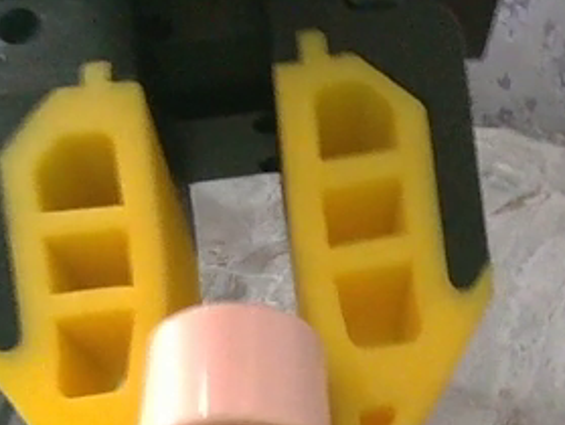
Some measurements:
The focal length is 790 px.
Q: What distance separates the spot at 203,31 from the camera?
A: About 12.8 centimeters.
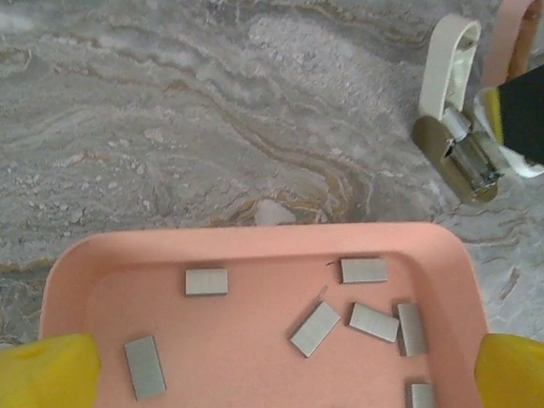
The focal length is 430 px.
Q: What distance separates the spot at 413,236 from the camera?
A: About 20.5 centimeters.
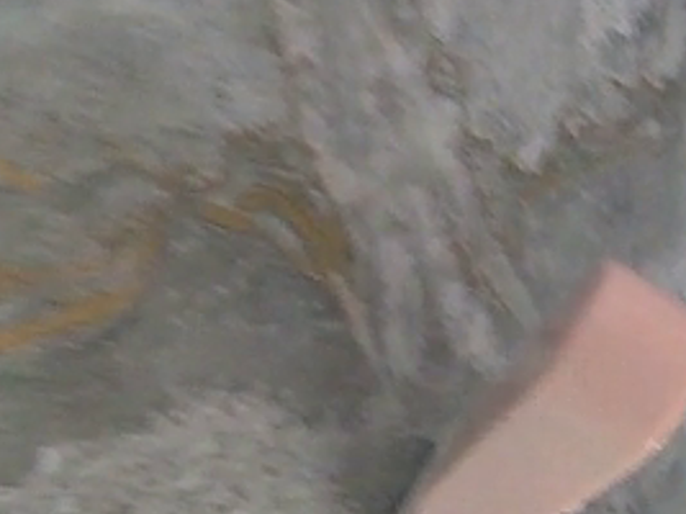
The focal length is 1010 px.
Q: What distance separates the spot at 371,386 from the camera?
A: About 17.5 centimeters.
